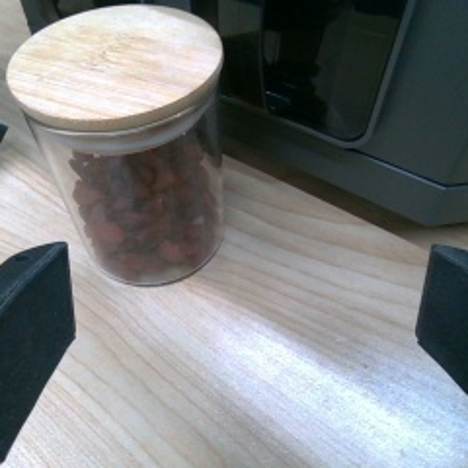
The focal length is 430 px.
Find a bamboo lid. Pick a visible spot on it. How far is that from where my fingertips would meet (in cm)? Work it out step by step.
Where the fingertips would meet: pixel (241, 258), depth ~ 11.2 cm
Bamboo lid: pixel (117, 67), depth ~ 12.7 cm
Forward = object depth - fingertip depth = 12.7 - 11.2 = 1.5 cm
Right of the fingertips ~ -3.6 cm
Down from the fingertips ~ -5.7 cm
Total distance = sqrt(forward**2 + right**2 + down**2) = sqrt(1.5**2 + (-3.6)**2 + (-5.7)**2) = 6.9 cm
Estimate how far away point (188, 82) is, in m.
0.120
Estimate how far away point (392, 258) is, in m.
0.181
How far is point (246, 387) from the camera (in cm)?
15.1
